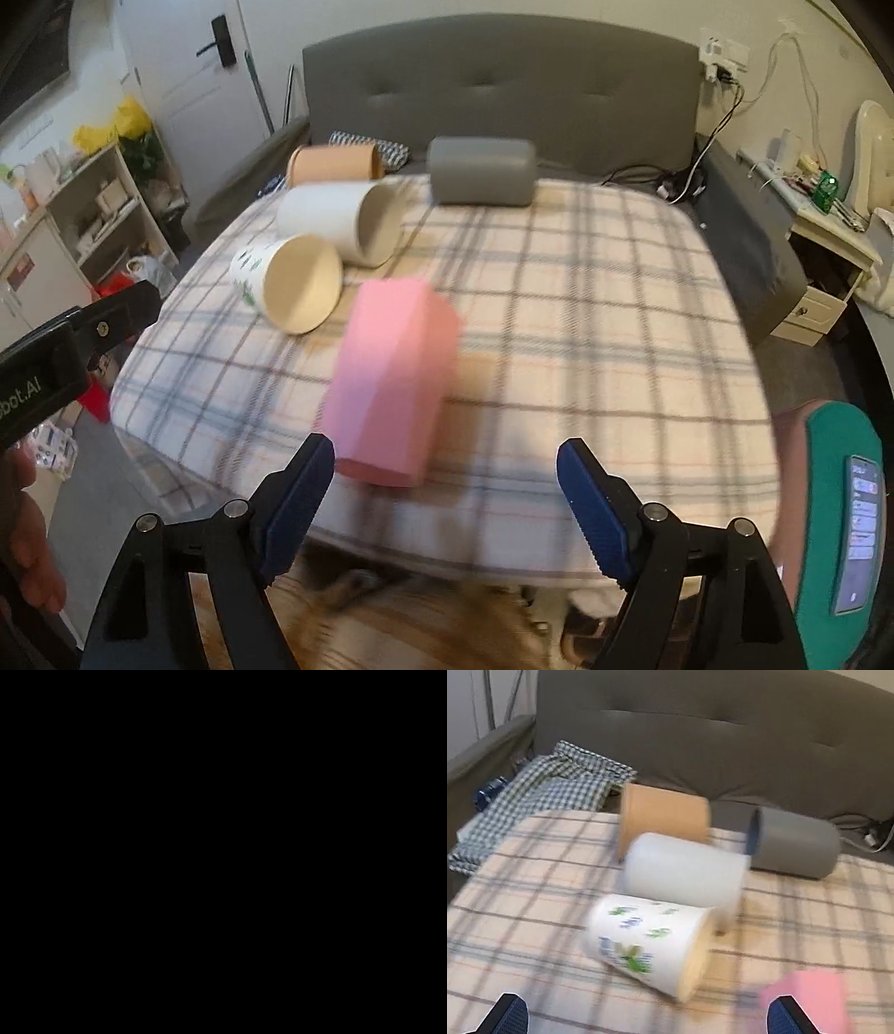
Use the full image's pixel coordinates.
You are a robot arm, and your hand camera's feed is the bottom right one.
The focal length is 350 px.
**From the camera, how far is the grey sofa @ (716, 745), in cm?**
95.5

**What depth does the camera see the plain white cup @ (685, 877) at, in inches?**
11.0

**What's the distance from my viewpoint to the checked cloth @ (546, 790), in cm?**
83.1

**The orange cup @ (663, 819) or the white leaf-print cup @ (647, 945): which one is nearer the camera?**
white leaf-print cup

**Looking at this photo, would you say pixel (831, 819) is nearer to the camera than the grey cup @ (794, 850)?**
no

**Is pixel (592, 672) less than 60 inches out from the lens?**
yes

